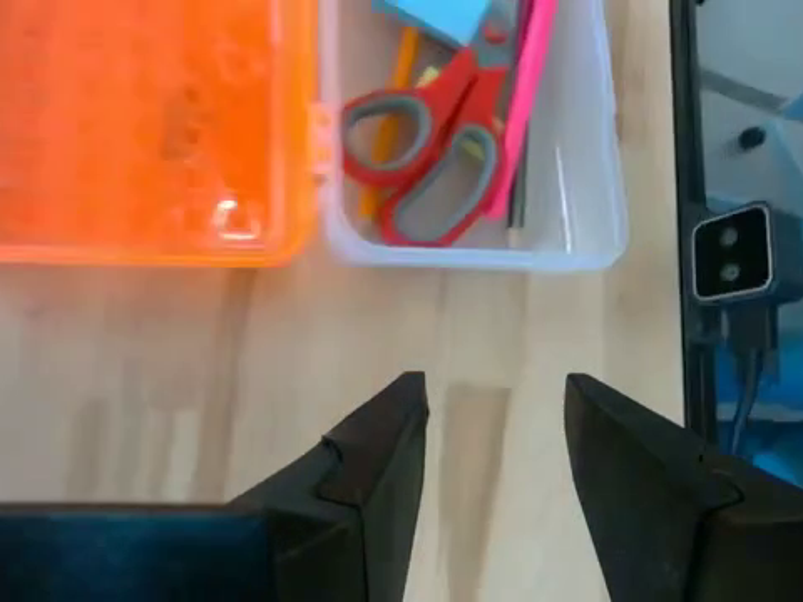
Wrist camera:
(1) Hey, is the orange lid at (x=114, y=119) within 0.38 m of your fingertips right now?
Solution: Yep
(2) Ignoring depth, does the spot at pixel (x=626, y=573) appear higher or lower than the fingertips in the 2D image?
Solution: Lower
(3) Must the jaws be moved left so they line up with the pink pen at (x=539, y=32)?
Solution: Nope
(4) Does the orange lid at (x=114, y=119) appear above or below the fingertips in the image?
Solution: Above
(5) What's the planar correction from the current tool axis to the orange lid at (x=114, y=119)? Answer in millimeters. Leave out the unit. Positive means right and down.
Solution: -136, -53
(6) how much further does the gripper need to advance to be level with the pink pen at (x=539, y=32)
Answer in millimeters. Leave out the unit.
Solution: 166
